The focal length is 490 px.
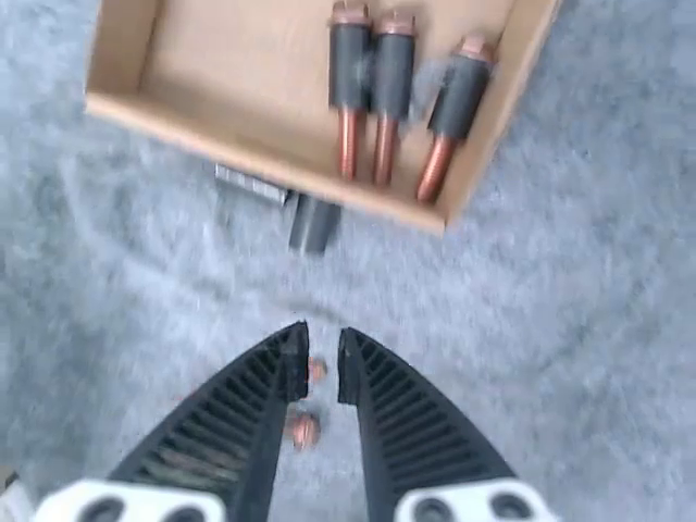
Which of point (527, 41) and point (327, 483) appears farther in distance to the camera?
point (327, 483)

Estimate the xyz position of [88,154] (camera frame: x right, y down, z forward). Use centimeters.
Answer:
(-13.2, -5.2, 24.0)

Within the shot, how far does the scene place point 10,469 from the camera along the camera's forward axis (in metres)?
0.272

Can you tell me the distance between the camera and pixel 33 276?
252mm

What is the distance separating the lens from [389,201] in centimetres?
20.7

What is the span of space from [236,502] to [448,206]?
0.162m

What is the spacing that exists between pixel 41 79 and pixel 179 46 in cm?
7.0

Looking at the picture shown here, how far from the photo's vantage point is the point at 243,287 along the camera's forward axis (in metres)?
0.250

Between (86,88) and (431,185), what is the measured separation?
0.153 metres

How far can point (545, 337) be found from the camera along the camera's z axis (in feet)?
0.822

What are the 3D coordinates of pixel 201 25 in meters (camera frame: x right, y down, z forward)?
(-0.072, -0.109, 0.226)

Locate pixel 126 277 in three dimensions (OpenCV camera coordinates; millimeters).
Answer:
(-118, 8, 251)

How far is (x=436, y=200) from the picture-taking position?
231 mm

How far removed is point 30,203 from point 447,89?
210 millimetres

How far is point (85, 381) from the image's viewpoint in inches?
10.33

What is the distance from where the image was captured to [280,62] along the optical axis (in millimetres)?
227

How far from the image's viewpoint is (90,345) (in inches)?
10.17

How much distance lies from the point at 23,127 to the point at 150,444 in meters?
0.222

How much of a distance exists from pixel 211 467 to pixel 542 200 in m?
0.201

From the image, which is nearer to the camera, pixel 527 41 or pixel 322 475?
pixel 527 41
